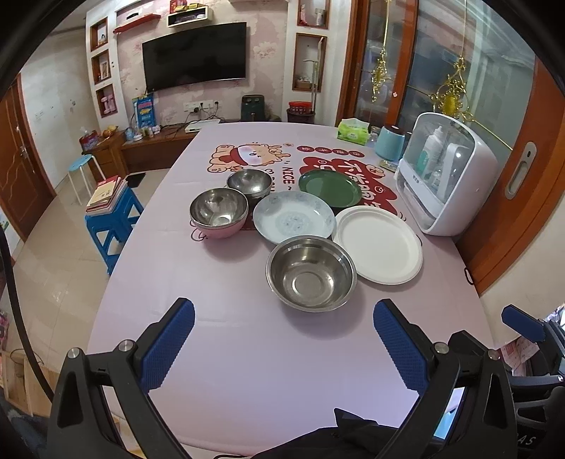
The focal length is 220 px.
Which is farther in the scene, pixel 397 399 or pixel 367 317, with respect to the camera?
pixel 367 317

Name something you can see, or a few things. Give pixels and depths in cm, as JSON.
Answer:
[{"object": "large steel bowl", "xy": [311, 274], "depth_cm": 40.6}, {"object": "white plate", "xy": [380, 245], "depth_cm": 46.3}, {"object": "tissue pack", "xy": [353, 131], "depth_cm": 81.3}, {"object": "light blue canister", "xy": [390, 141], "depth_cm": 71.0}, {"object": "pink-sided steel bowl", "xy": [219, 212], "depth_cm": 45.4}, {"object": "blue-patterned plate", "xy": [293, 217], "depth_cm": 50.0}]

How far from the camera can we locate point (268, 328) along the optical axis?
1.099 ft

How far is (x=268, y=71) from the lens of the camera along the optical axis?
165.2 centimetres

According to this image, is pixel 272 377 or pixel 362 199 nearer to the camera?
pixel 272 377

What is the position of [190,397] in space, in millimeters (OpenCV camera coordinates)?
(-139, 238, 244)

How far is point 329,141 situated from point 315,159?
0.675 feet

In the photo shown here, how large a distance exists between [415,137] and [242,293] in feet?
2.016

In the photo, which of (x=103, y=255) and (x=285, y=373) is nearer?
(x=285, y=373)

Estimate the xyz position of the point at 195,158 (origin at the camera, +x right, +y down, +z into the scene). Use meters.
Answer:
(-0.307, -0.290, 0.690)

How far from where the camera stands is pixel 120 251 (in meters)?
1.242

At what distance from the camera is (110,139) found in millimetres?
1604

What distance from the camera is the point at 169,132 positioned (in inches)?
71.96

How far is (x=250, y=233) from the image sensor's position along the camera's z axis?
18.49 inches

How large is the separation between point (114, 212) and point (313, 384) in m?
1.163

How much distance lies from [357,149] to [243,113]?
56.90 inches

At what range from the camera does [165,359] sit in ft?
0.243

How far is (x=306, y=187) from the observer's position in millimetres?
576
